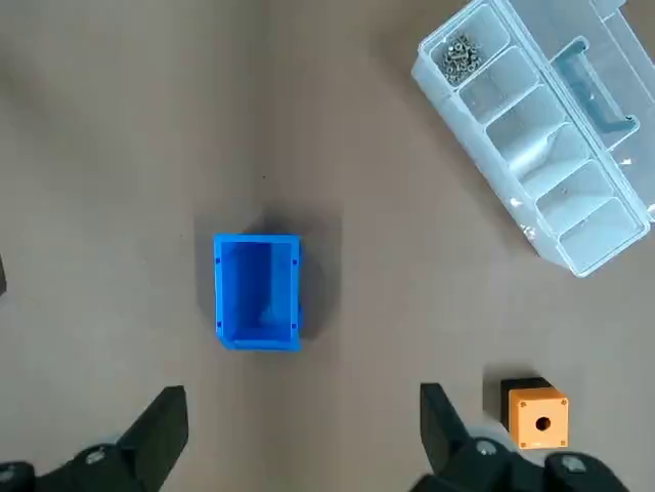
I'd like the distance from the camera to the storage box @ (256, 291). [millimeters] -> It's 611 millimeters away.
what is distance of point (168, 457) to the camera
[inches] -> It's about 4.9 inches away.
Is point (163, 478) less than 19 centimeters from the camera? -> yes
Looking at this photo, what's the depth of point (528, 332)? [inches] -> 24.1 inches from the camera.
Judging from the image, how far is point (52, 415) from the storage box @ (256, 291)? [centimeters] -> Approximately 40.8 centimeters.
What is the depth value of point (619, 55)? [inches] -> The camera is 19.8 inches from point (619, 55).
